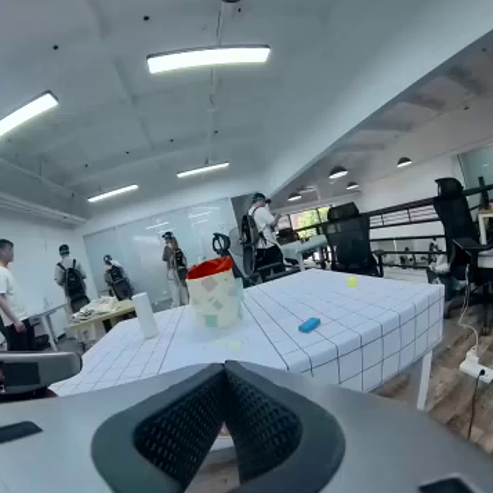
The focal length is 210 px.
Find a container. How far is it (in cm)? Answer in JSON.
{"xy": [213, 292], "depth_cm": 69.6}
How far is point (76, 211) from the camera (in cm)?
491.2
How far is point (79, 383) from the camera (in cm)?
47.9
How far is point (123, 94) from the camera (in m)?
2.69
